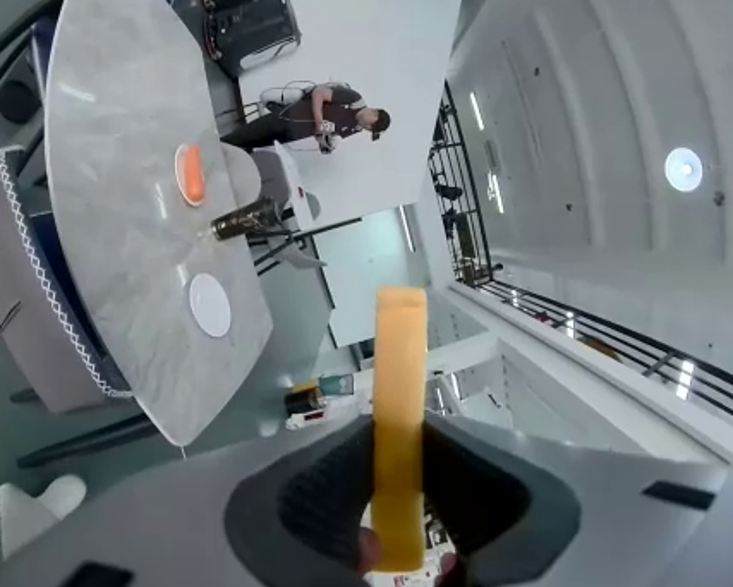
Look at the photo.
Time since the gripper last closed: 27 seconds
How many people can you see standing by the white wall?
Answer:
There is one person standing by the white wall.
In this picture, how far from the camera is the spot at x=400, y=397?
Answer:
about 0.1 m
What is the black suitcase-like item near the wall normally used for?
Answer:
It is normally used for carrying belongings when travelling.
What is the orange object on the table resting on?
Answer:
The orange object is resting on a white plate.
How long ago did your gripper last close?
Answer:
27 seconds ago
